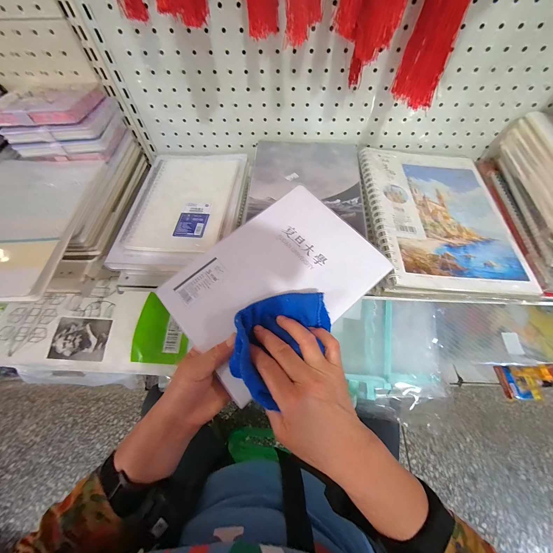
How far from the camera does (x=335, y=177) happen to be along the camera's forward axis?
42.4cm

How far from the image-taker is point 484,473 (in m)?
0.865

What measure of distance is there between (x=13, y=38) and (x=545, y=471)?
1.717 meters

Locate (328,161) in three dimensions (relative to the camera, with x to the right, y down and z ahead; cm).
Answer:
(9.0, -19.8, 44.0)

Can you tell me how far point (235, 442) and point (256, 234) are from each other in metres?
0.608

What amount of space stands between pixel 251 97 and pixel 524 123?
45.5cm

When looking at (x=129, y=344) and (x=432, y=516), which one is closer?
(x=432, y=516)

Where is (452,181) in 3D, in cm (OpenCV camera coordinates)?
(31.0, -16.9, 45.0)

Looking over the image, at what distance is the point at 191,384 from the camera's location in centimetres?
27.7

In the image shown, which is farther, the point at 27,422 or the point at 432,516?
the point at 27,422

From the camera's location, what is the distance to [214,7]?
336 mm

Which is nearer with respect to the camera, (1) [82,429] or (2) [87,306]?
(2) [87,306]

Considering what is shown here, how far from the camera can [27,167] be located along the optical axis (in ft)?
1.372

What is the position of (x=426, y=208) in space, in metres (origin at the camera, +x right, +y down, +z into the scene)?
(0.241, -0.109, 0.410)

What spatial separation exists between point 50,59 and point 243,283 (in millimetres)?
472

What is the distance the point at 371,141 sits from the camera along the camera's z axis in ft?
1.600

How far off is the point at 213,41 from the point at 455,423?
1.296 metres

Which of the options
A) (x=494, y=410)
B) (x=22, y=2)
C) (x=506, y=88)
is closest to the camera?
(x=22, y=2)

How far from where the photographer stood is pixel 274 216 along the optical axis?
1.168ft

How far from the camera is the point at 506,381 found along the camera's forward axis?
84.8 centimetres

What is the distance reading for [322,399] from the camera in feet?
0.786

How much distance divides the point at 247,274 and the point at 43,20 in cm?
46.4

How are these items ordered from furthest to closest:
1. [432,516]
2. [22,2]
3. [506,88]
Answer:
[506,88] → [22,2] → [432,516]
